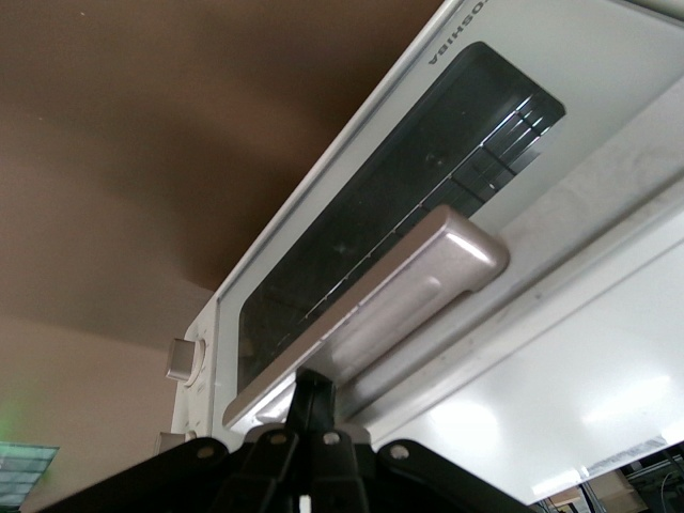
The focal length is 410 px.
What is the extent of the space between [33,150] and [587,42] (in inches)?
12.07

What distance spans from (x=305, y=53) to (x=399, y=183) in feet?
0.361

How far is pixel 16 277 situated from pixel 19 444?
0.313 metres

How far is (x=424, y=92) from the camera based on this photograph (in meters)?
0.212

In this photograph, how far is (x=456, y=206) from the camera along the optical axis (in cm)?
16.8

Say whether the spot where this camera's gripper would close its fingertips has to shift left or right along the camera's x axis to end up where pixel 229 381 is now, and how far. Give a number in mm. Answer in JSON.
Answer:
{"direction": "left", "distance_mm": 65}

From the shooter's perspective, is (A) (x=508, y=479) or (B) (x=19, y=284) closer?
(A) (x=508, y=479)

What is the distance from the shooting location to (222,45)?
239 millimetres

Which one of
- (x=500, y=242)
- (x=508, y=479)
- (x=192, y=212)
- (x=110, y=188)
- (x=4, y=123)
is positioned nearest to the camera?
(x=500, y=242)

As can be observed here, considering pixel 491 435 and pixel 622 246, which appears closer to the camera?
pixel 622 246

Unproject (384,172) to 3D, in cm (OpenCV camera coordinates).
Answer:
(2.0, -4.5, 21.9)

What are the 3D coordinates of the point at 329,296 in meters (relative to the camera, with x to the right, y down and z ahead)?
(-0.009, 0.021, 0.221)

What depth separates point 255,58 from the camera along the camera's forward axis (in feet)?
0.810

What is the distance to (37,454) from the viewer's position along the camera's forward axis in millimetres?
531

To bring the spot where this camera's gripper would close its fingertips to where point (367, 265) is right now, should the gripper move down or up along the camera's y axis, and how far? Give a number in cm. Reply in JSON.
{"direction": "up", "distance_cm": 4.9}

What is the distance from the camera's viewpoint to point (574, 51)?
14.1cm

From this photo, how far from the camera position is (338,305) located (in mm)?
141

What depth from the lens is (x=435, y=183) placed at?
18.5 cm

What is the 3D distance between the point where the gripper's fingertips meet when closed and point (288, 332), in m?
0.089

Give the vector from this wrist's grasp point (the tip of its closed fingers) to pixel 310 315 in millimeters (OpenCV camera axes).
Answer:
(-11, -20, 80)

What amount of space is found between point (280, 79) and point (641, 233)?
0.728 ft

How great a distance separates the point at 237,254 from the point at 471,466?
24.5cm

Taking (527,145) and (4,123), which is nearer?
(527,145)

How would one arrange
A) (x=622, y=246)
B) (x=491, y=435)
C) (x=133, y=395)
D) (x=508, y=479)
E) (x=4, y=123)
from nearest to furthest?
(x=622, y=246)
(x=491, y=435)
(x=508, y=479)
(x=4, y=123)
(x=133, y=395)

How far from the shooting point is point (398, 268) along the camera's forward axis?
0.408ft

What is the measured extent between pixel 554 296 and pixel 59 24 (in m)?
0.270

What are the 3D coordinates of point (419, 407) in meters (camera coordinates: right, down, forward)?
(0.026, 0.053, 0.145)
